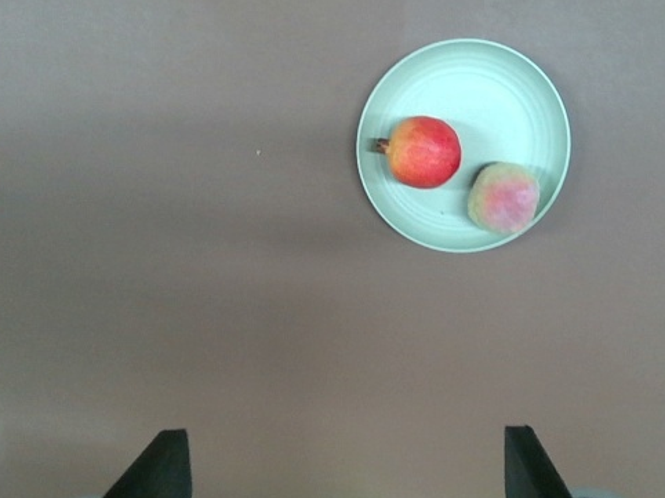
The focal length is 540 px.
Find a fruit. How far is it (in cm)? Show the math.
Location: (424, 151)
Edges: (392, 174), (453, 129)
Apparent size = sqrt((453 - 392)^2 + (174 - 129)^2) = 76 px
Real size ≈ 7.6 cm
Depth = focal length * real size / apparent size = 540 * 7.6 / 76 = 54.0 cm
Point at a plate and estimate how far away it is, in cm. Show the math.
Location: (476, 84)
Edges: (356, 145), (570, 145)
Apparent size = 570 - 356 = 214 px
Real size ≈ 23.0 cm
Depth = focal length * real size / apparent size = 540 * 23.0 / 214 = 58.0 cm
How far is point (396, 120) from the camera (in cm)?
58.8
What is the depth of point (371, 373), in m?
0.679
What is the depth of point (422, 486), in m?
0.717
